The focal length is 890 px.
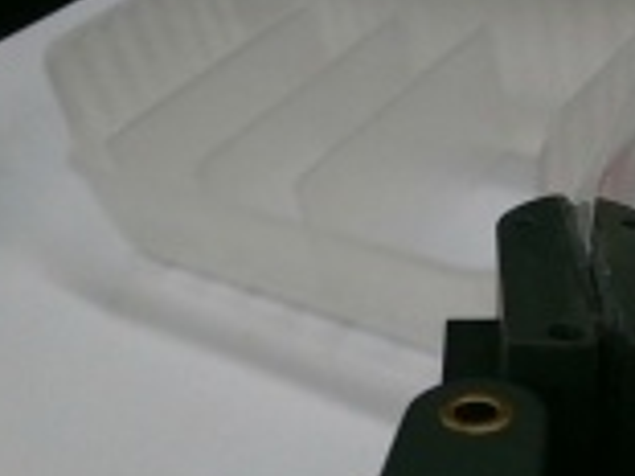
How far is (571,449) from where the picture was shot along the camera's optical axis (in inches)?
3.09

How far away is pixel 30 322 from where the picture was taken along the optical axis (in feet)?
1.288

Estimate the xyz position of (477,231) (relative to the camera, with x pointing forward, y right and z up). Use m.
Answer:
(0.356, 0.065, 0.003)

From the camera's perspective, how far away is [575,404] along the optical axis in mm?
78

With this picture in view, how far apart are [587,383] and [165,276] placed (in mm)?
326

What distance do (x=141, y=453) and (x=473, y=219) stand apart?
0.503 feet

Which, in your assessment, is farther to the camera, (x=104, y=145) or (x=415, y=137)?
(x=104, y=145)

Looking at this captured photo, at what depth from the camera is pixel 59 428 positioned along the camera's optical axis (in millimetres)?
336

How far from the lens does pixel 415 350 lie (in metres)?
0.313

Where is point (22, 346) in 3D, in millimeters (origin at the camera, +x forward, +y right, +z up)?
(380, -113, -43)

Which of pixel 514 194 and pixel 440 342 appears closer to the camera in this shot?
pixel 440 342

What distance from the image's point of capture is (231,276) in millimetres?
363

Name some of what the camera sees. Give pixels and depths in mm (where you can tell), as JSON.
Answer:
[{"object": "packet", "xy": [632, 92]}, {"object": "bin", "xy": [387, 137], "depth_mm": 332}]

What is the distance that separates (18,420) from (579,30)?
257 millimetres

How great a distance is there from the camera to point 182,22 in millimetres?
424

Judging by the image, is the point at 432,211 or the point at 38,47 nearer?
the point at 432,211

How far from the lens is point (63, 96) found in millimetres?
386

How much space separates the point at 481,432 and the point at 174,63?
373mm
